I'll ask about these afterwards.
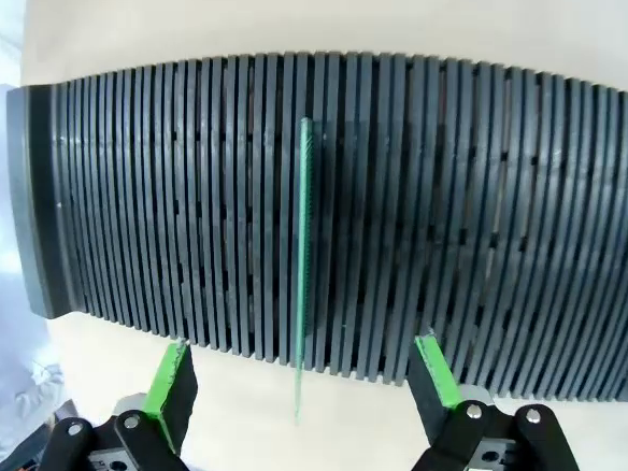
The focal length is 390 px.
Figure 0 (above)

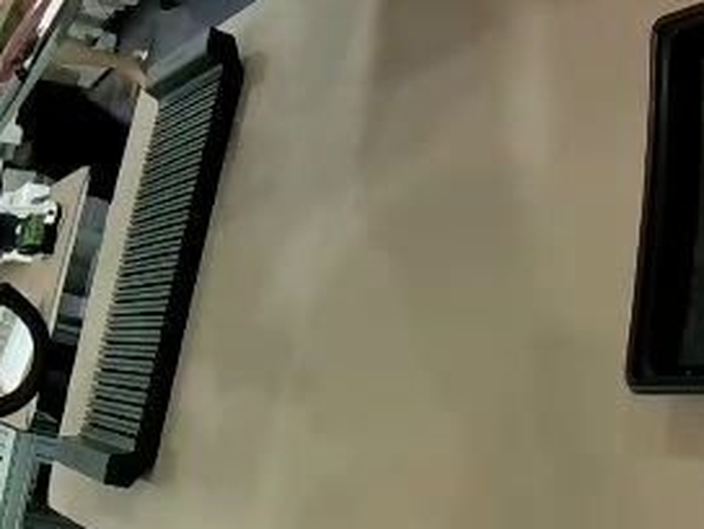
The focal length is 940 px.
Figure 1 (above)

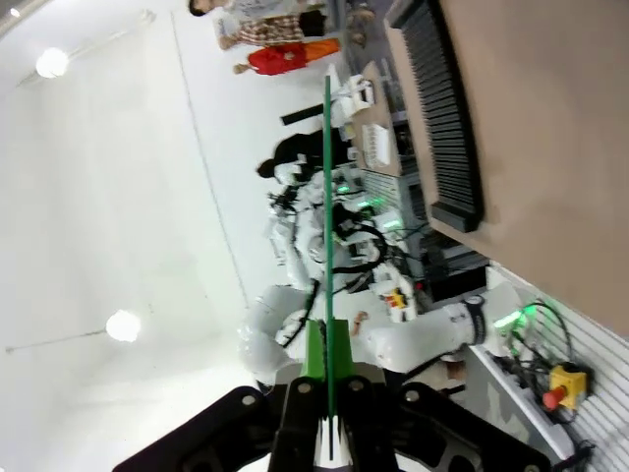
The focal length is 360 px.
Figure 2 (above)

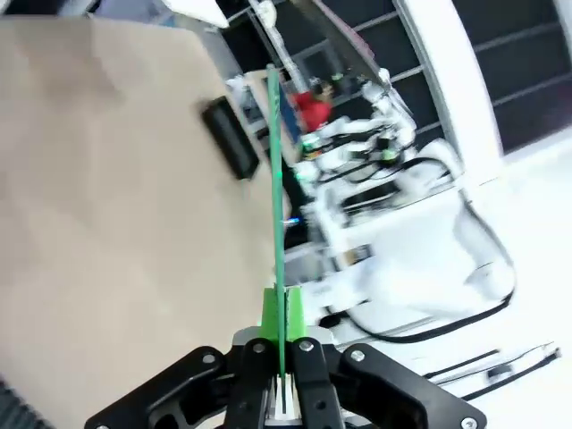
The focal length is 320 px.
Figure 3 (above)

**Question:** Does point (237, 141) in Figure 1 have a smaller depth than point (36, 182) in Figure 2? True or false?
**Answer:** True

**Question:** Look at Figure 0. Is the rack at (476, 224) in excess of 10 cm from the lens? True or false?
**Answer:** True

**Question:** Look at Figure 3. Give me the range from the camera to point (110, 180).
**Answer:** ~33.1 cm

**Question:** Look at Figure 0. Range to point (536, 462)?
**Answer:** ~7.4 cm

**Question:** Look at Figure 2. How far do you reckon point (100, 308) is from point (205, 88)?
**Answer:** ~370.1 cm

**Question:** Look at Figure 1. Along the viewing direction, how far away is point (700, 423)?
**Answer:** ~40.4 cm

